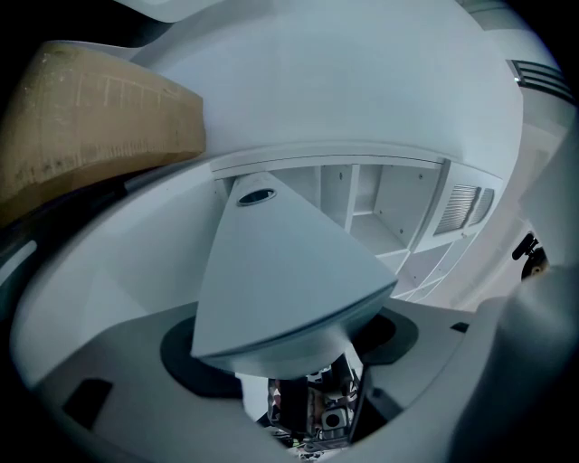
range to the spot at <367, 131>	36.3cm
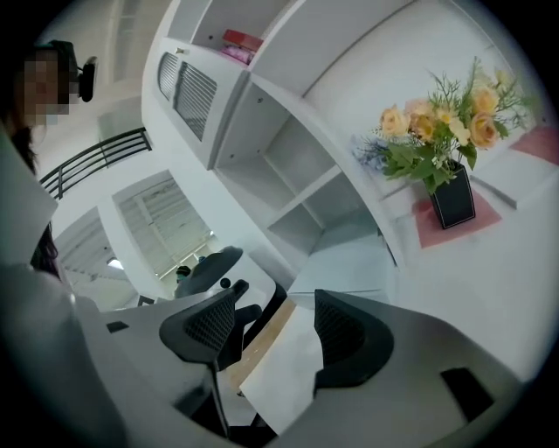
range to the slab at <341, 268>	27.3cm
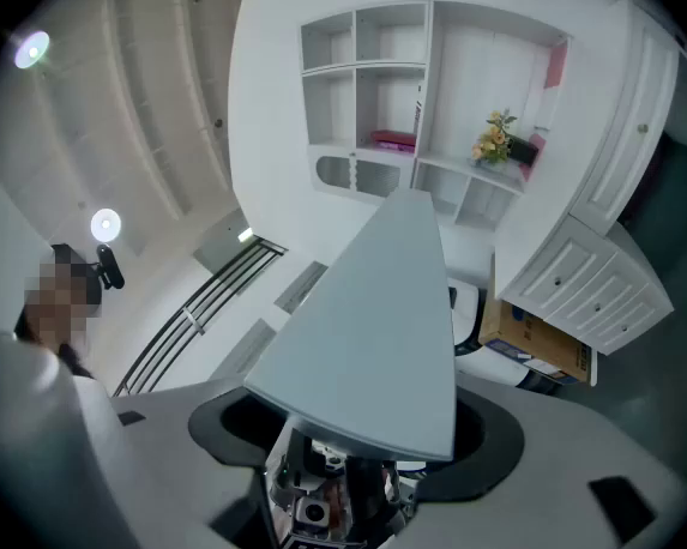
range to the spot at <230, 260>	299.9cm
